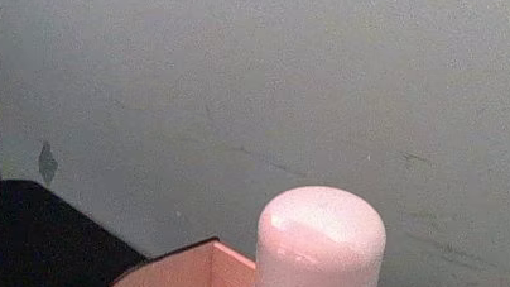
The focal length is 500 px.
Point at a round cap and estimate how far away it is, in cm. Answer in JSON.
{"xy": [320, 234], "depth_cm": 12.1}
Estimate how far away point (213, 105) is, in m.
0.509
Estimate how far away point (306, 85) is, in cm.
42.3
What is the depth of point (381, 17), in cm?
36.1
